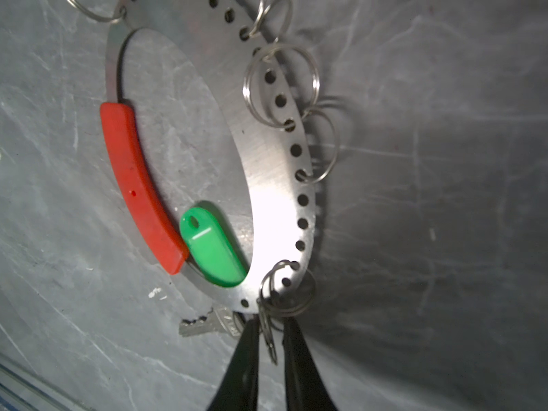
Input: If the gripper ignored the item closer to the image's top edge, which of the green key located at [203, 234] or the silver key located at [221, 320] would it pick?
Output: The silver key.
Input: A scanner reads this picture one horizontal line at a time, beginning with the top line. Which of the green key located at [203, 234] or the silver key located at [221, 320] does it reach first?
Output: The green key.
